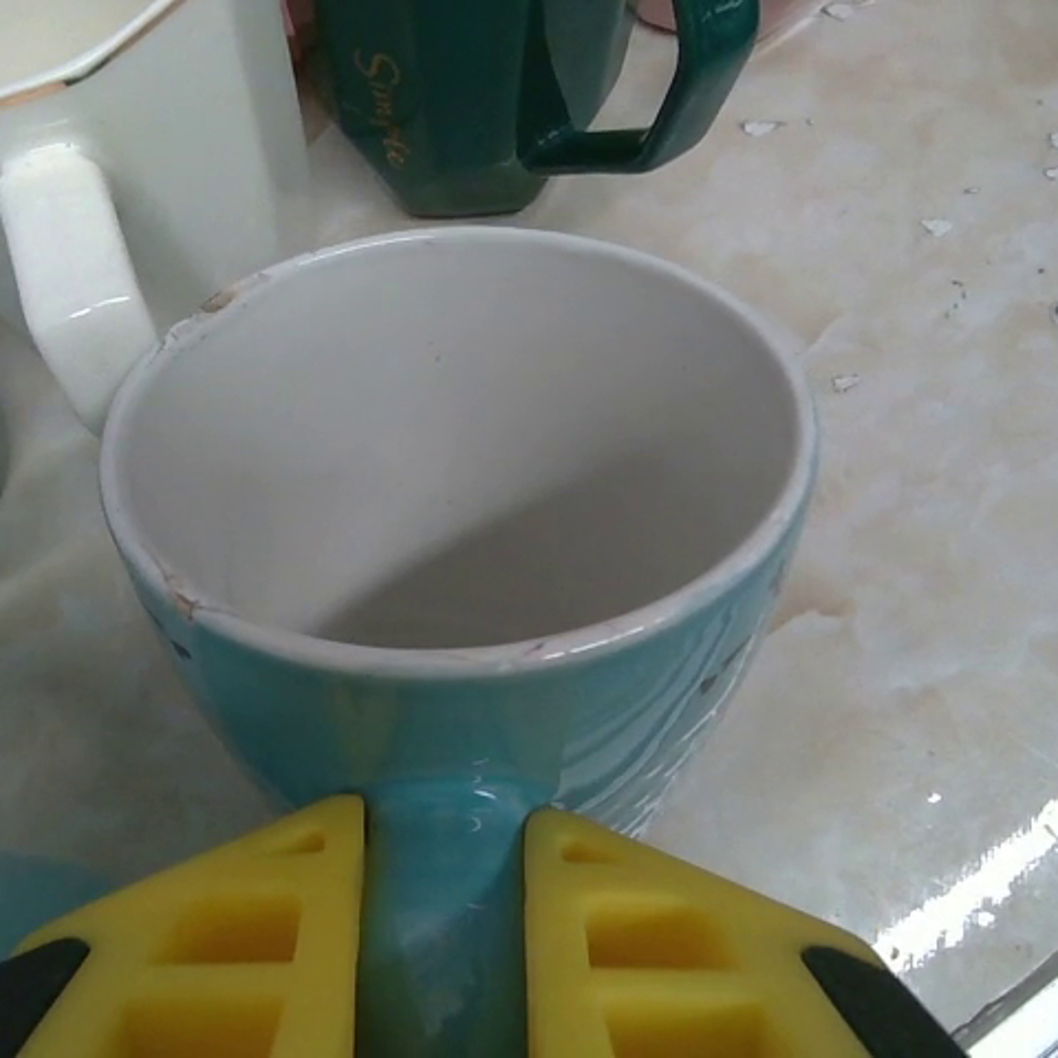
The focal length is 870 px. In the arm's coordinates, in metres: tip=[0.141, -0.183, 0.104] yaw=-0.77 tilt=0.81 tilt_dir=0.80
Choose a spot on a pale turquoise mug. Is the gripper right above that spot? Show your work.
Pale turquoise mug: at (452, 441)
Going straight down, the gripper lands at: (444, 852)
Gap right in the image ≈ 0.002 m
Gap up in the image ≈ 0.064 m
Image right, in the arm's axes = (cos(yaw), sin(yaw)) = (cos(-0.77), sin(-0.77)) = (0.718, -0.696)
Image up, in the arm's axes = (-sin(yaw), cos(yaw)) = (0.696, 0.718)
Move = gap right × image right + gap up × image up = 0.002 × (0.718, -0.696) + 0.064 × (0.696, 0.718) = (0.046, 0.045) m
New position = tip + move = (0.141, -0.183) + (0.046, 0.045) = (0.187, -0.138) m
Distance to move = √(0.046² + 0.045²) = 0.064 m
Lined up (within 0.02 m)? 0.064 ≥ 0.02, so no
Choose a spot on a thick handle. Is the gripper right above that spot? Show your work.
Thick handle: at (78, 254)
Going straight down, the gripper lands at: (444, 852)
Gap right in the image ≈ -0.048 m
Gap up in the image ≈ 0.074 m
Image right, in the arm's axes = (cos(yaw), sin(yaw)) = (cos(-0.77), sin(-0.77)) = (0.718, -0.696)
Image up, in the arm's axes = (-sin(yaw), cos(yaw)) = (0.696, 0.718)
Move = gap right × image right + gap up × image up = -0.048 × (0.718, -0.696) + 0.074 × (0.696, 0.718) = (0.017, 0.087) m
New position = tip + move = (0.141, -0.183) + (0.017, 0.087) = (0.158, -0.096) m
Distance to move = √(0.017² + 0.087²) = 0.089 m
Lined up (within 0.02 m)? 0.089 ≥ 0.02, so no
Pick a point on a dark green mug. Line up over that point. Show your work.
Dark green mug: at (497, 89)
Going straight down, the gripper lands at: (444, 852)
Gap right in the image ≈ 0.011 m
Gap up in the image ≈ 0.147 m
Image right, in the arm's axes = (cos(yaw), sin(yaw)) = (cos(-0.77), sin(-0.77)) = (0.718, -0.696)
Image up, in the arm's axes = (-sin(yaw), cos(yaw)) = (0.696, 0.718)
Move = gap right × image right + gap up × image up = 0.011 × (0.718, -0.696) + 0.147 × (0.696, 0.718) = (0.110, 0.098) m
New position = tip + move = (0.141, -0.183) + (0.110, 0.098) = (0.251, -0.085) m
Distance to move = √(0.110² + 0.098²) = 0.147 m
Already lined up (within 0.02 m)? 0.147 ≥ 0.02, so no
